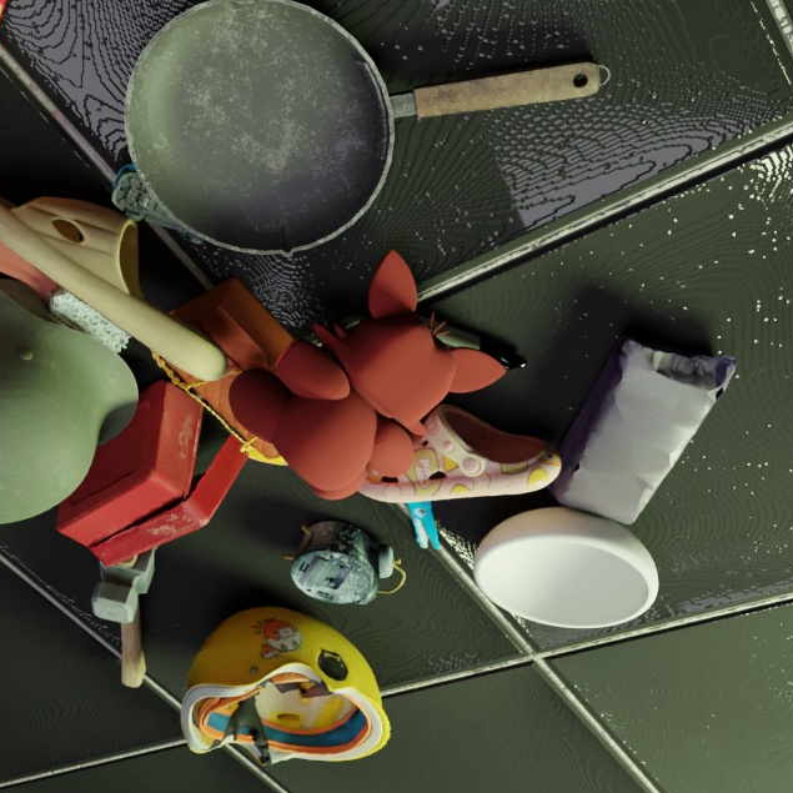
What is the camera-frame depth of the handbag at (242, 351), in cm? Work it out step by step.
Edge pixels: (228, 279), (284, 465)
True span across the view ≈ 18.0 cm
Apparent span = √((284 - 228)² + (465 - 279)²) = 194 px
Focal length ≈ 1150 px
Depth = focal length · true span / apparent span = 1150 · 18.0 / 194 = 106.7 cm
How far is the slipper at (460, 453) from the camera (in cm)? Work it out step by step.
Edge pixels: (363, 485), (561, 468)
True span across the view ≈ 18.4 cm
Apparent span = √((561 - 363)² + (485 - 468)²) = 199 px
Depth = focal length · true span / apparent span = 1150 · 18.4 / 199 = 106.3 cm
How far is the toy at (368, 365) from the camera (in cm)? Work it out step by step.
Edge pixels: (239, 425), (409, 267)
True span across the view ≈ 19.9 cm
Apparent span = √((409 - 239)² + (425 - 267)²) = 232 px
Depth = focal length · true span / apparent span = 1150 · 19.9 / 232 = 98.6 cm
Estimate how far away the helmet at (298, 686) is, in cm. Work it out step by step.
Edge pixels: (179, 718), (389, 718)
True span across the view ≈ 24.4 cm
Apparent span = 389 - 179 = 210 px
Depth = focal length · true span / apparent span = 1150 · 24.4 / 210 = 133.6 cm
